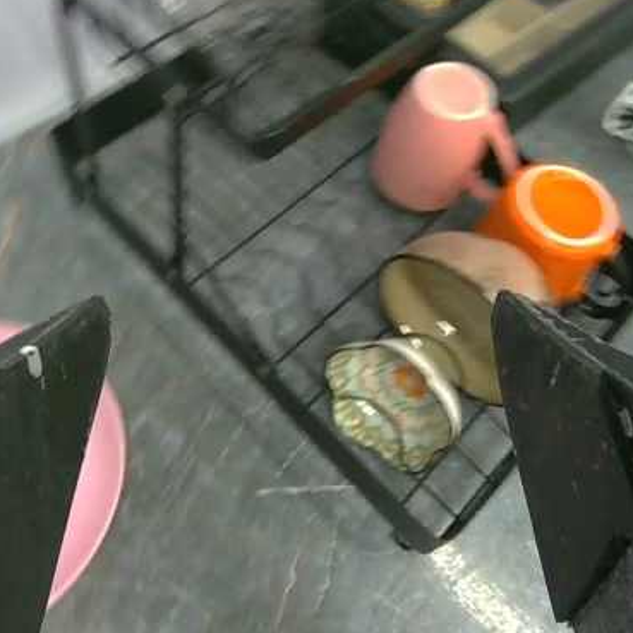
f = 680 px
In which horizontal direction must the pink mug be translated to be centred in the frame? Left.
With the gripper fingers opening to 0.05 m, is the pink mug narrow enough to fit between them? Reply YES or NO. NO.
